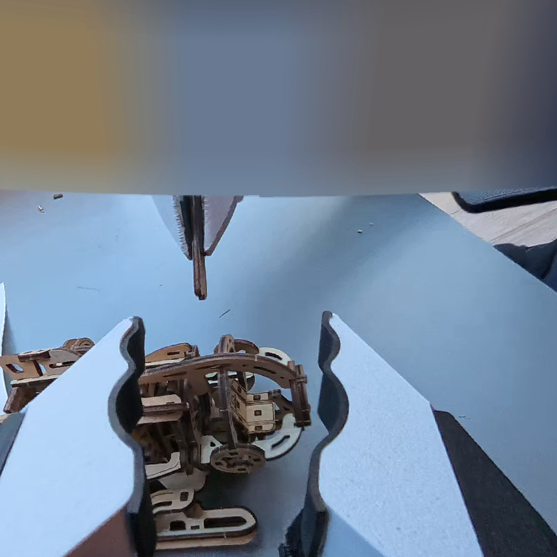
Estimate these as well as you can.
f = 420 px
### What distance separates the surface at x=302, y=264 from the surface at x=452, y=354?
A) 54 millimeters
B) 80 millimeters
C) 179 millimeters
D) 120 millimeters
D

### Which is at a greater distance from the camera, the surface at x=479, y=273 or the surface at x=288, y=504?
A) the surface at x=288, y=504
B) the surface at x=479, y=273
B

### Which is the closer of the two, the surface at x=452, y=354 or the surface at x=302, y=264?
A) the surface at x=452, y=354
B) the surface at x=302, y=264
A

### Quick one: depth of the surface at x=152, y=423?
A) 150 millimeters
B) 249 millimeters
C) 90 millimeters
A

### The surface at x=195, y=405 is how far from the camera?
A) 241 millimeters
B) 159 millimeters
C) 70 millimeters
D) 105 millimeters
B

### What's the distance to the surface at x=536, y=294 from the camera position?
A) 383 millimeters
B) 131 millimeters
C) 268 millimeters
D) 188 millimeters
C

